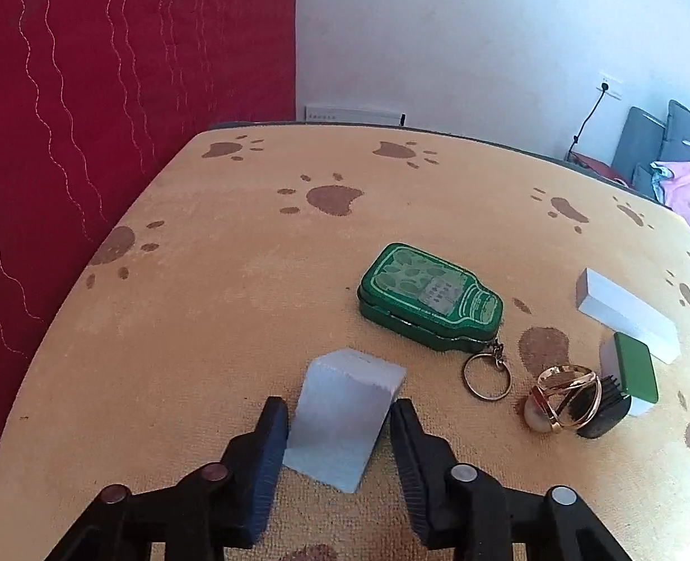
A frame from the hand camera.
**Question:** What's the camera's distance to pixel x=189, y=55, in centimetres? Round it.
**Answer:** about 32 centimetres

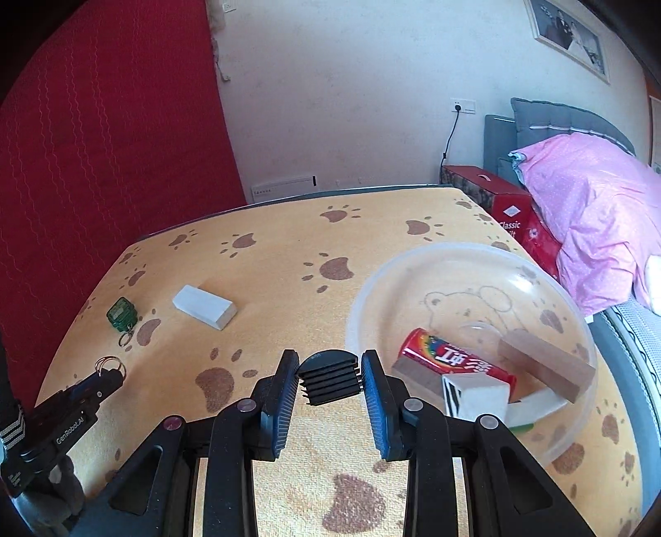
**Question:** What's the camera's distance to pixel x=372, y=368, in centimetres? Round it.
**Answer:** about 10 centimetres

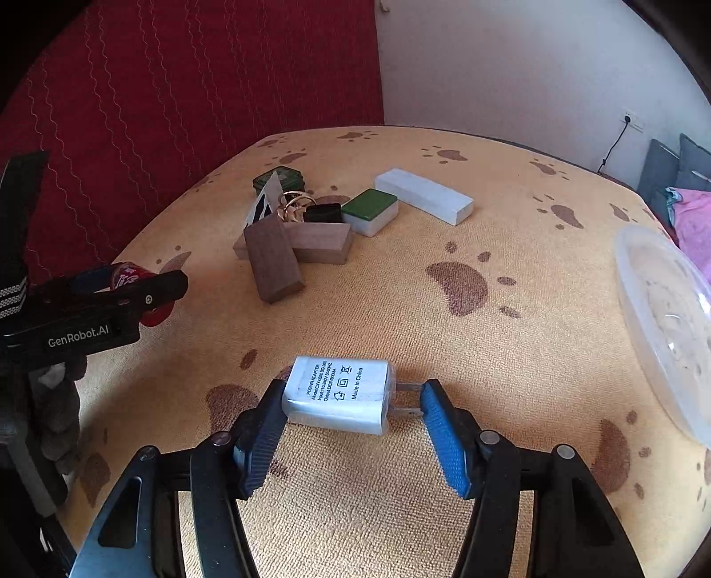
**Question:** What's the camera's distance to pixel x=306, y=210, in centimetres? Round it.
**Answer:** about 21 centimetres

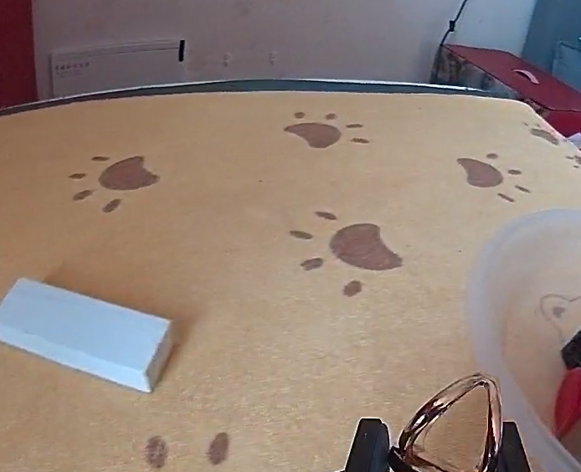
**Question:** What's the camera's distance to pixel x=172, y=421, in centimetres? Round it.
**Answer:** about 20 centimetres

